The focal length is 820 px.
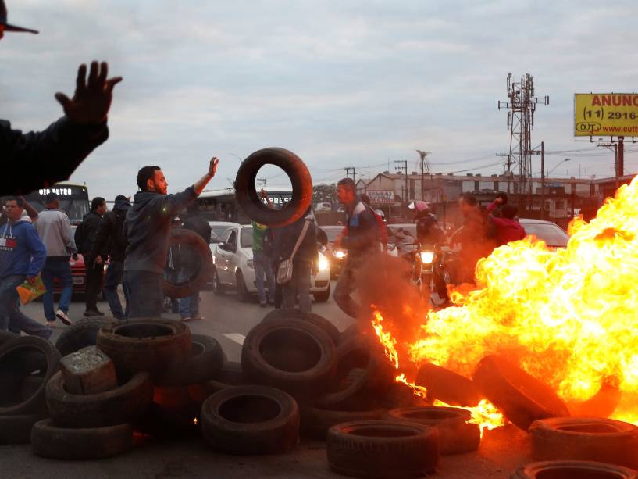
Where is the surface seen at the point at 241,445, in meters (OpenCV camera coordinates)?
(-0.57, 1.50, 6.04)

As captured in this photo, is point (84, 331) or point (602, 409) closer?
point (602, 409)

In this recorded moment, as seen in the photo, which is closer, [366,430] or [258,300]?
[366,430]

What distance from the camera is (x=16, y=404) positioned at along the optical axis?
281 inches

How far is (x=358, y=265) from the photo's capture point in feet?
36.6

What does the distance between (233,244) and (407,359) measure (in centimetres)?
1323

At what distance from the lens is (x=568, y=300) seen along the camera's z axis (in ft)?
23.7

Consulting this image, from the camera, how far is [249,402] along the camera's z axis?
6.67 m

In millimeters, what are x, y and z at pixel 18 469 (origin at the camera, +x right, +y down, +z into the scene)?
(-2160, 1650, 5957)

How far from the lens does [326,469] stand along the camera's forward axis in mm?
5813

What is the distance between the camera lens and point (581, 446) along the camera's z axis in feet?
18.2

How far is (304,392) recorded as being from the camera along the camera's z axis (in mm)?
6863

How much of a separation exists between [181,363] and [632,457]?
3499mm

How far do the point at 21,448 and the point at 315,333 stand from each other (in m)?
2.63

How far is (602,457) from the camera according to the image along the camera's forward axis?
5484 mm

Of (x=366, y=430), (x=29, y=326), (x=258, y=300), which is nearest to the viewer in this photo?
(x=366, y=430)

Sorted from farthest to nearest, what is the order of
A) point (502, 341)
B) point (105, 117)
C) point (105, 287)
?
point (105, 287), point (502, 341), point (105, 117)

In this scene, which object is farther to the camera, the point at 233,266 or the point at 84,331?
the point at 233,266

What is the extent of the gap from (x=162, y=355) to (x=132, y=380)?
331 mm

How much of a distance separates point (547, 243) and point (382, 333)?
28.4ft

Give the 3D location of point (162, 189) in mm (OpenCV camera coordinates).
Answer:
(-1623, -517, 8549)

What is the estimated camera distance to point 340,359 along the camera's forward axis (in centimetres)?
768

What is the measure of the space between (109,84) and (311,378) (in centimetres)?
456
